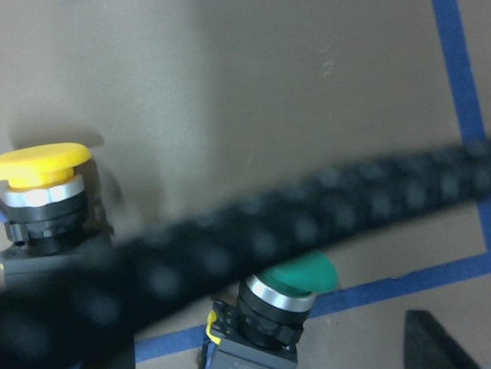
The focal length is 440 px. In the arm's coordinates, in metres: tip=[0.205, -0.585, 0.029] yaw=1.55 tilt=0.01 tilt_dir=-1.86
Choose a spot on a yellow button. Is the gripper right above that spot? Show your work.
Yellow button: at (40, 166)
Where the gripper would land: (263, 306)
Offset right in the image ≈ -0.081 m
Offset up in the image ≈ 0.057 m
Image right, in the arm's axes = (cos(yaw), sin(yaw)) = (cos(1.55), sin(1.55)) = (0.021, 1.000)
Image up, in the arm's axes = (-sin(yaw), cos(yaw)) = (-1.000, 0.021)
Move = offset right * image right + offset up * image up = -0.081 * (0.021, 1.000) + 0.057 * (-1.000, 0.021) = (-0.059, -0.080) m
Goal = tip + move = (0.205, -0.585) + (-0.059, -0.080) = (0.146, -0.665) m
Distance to move = sqrt((-0.059)^2 + (-0.080)^2) = 0.099 m
Lined up (within 0.02 m)? 0.099 >= 0.02, so no
